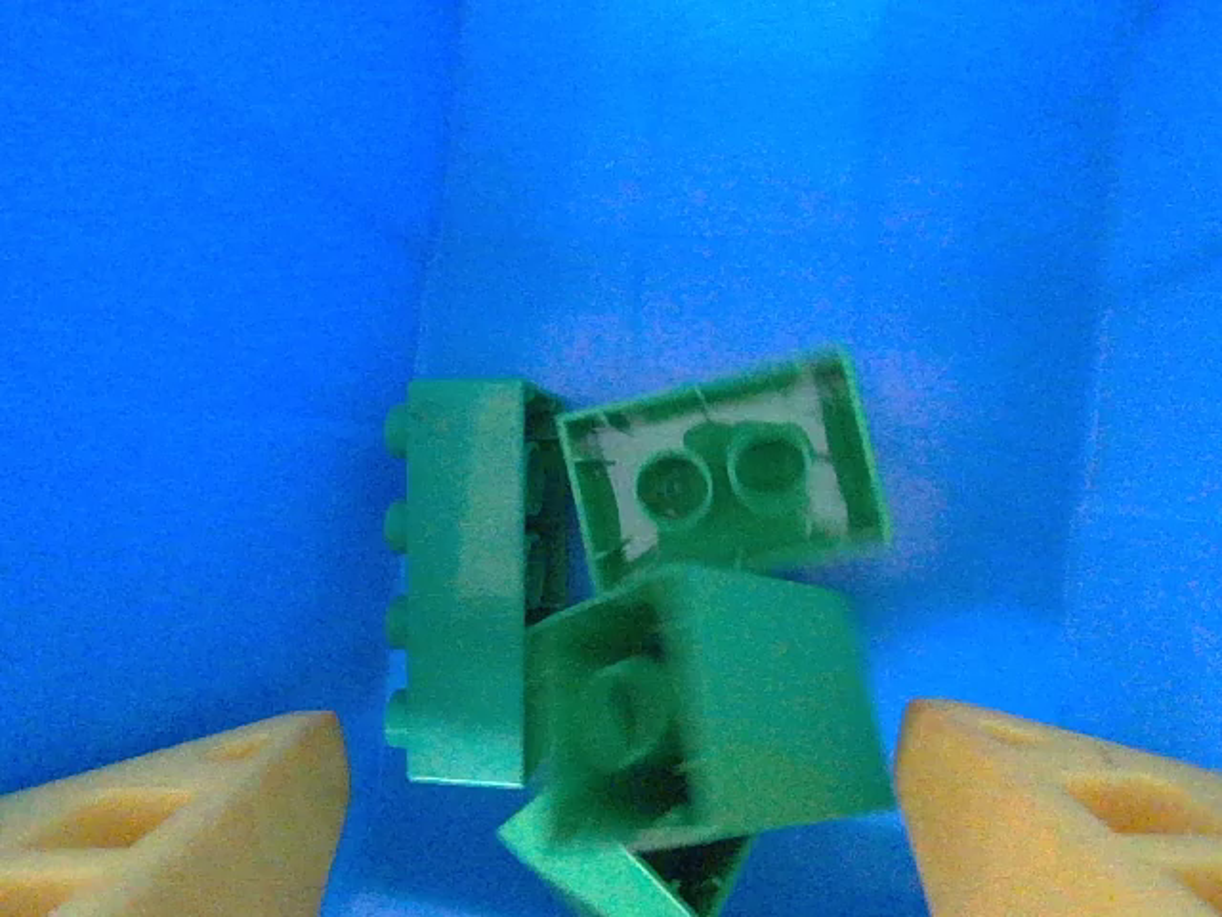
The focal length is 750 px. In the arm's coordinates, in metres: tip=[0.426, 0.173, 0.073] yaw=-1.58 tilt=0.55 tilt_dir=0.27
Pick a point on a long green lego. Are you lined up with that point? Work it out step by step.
Long green lego: pixel (604, 879)
Where the gripper would land: (662, 665)
Offset right in the picture ≈ -0.007 m
Offset up in the picture ≈ -0.027 m
Picture right, in the arm's axes = (cos(yaw), sin(yaw)) = (cos(-1.58), sin(-1.58)) = (-0.009, -1.000)
Picture up, in the arm's axes = (-sin(yaw), cos(yaw)) = (1.000, -0.009)
Move = offset right · picture right + offset up · picture up = -0.007 · (-0.009, -1.000) + (-0.027) · (1.000, -0.009) = (-0.027, 0.007) m
Goal = tip + move = (0.426, 0.173) + (-0.027, 0.007) = (0.399, 0.180) m
Length of the move = √((-0.027)² + 0.007²) = 0.028 m
Lined up (within 0.02 m)? 0.028 ≥ 0.02, so no
